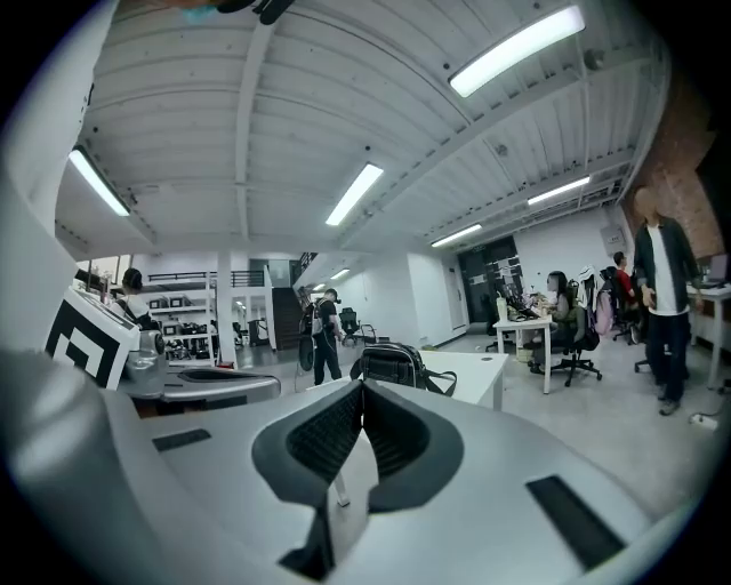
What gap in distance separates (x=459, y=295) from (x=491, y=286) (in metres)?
0.961

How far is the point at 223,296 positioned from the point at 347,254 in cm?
285.3

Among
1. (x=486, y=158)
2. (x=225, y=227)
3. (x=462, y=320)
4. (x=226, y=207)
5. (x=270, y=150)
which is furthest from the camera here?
(x=462, y=320)

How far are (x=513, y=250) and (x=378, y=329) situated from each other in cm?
418.1

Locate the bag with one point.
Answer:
(392, 367)

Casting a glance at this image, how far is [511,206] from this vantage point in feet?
8.059

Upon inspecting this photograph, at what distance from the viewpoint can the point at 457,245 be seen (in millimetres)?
4488

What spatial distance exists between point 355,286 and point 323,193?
10.983ft

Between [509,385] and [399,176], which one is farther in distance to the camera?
[399,176]

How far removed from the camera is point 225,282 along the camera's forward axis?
2.597 meters

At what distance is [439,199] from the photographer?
268.3 centimetres

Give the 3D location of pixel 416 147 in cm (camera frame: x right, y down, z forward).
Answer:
(60.7, -174.3, 160.8)

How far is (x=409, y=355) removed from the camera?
1.642ft

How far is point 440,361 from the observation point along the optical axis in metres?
0.852

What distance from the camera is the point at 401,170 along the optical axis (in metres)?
1.987

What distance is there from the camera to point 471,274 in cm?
448.9

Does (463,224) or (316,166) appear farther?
(463,224)

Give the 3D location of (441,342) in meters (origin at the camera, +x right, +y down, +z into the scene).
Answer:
(1.923, 1.141, 4.033)
